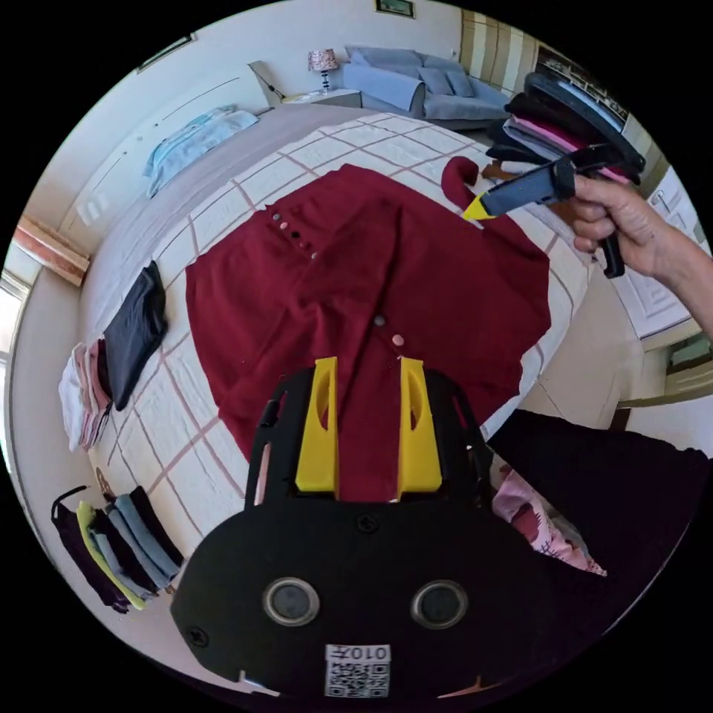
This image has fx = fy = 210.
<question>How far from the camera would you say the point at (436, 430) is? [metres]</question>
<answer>0.078 metres from the camera.</answer>
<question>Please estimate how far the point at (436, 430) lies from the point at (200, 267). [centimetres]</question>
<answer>Close to 49.5 centimetres.</answer>
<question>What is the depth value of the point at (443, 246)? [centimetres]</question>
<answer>28.8 centimetres, roughly.</answer>
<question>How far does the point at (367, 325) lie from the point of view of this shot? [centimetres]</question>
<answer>I'd estimate 26.3 centimetres.</answer>
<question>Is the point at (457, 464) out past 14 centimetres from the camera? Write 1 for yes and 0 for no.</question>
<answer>0</answer>
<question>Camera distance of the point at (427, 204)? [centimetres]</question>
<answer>31.1 centimetres from the camera.</answer>
